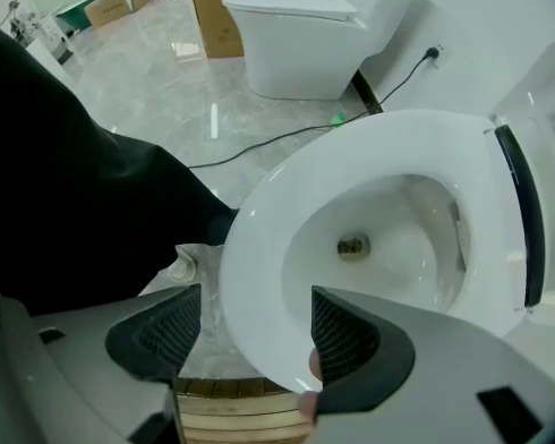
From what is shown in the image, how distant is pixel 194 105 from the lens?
2.035 ft

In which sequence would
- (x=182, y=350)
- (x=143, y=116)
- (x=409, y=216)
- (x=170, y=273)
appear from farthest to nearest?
(x=143, y=116) > (x=170, y=273) > (x=409, y=216) > (x=182, y=350)

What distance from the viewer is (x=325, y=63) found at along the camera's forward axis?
19.00 inches

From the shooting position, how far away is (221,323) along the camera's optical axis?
1.652ft

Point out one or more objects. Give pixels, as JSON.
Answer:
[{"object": "white seat ring", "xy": [257, 247]}]

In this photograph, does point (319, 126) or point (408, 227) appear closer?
point (408, 227)

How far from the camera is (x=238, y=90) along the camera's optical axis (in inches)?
25.93

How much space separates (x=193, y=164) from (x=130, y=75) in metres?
0.934

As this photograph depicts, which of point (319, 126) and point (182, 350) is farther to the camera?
point (319, 126)

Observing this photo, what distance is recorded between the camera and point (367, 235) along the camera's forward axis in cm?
42.2

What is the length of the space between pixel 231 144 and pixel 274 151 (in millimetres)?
172

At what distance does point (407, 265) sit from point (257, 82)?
2.698 feet

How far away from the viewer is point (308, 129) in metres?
0.658

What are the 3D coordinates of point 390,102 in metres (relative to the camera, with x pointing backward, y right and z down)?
(-0.576, 0.503, -0.496)

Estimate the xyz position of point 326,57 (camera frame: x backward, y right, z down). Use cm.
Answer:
(-44.9, 19.7, -58.0)

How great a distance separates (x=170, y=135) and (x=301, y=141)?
1.837 feet

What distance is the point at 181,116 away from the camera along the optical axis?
23.84 inches

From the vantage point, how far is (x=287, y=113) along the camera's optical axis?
66.1 centimetres
